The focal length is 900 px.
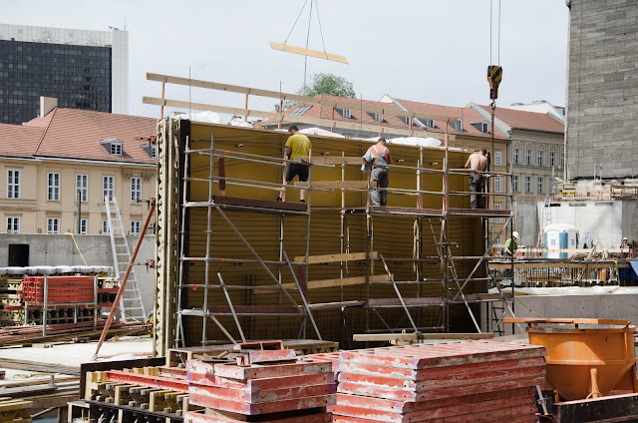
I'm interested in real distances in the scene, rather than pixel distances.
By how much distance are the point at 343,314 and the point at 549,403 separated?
5824 mm

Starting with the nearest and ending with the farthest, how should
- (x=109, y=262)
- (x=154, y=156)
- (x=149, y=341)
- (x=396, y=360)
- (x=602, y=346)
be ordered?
(x=396, y=360), (x=602, y=346), (x=149, y=341), (x=109, y=262), (x=154, y=156)

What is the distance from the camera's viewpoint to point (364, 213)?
61.2ft

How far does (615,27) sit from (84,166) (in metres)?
37.6

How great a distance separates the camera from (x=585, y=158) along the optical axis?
210 feet

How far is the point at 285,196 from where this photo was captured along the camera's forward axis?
17859 mm

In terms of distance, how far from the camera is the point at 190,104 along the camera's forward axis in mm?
18547

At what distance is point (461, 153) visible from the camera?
2173 centimetres

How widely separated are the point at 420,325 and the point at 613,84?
155 feet

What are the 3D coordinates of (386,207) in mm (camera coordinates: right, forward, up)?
(1375, 18297, 92)

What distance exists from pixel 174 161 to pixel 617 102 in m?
51.6

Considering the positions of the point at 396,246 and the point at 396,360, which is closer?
the point at 396,360

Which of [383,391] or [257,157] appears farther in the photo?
[257,157]

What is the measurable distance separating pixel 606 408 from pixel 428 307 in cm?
659

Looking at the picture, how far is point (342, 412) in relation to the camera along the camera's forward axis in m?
11.8

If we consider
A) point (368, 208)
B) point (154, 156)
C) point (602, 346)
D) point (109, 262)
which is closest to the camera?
point (602, 346)

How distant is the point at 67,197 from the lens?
59.3m

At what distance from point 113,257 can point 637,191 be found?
1627 inches

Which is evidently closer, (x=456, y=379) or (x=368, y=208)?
(x=456, y=379)

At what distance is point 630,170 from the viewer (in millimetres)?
62000

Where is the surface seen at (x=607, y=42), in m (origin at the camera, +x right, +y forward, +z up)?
(20.07, 62.28, 11.75)

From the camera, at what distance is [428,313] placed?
20578 millimetres

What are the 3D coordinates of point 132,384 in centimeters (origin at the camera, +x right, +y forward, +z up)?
(-276, 1321, -255)
